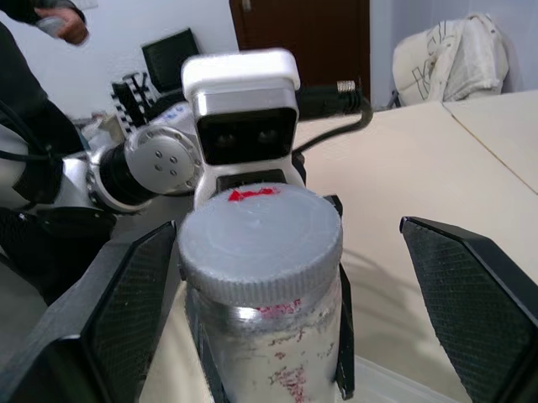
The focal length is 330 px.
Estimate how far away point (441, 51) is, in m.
1.196
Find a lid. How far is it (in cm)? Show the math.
Position in the image: (261, 245)
Endpoints: (182, 256), (341, 233)
Span in pixels = sqrt((341 - 182)**2 + (256 - 233)**2) = 161 px
Physical span ~ 4.3 cm
Distance = focal length * physical span / span in pixels = 330 * 4.3 / 161 = 8.8 cm
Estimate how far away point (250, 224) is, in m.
0.094
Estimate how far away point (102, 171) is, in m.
0.285
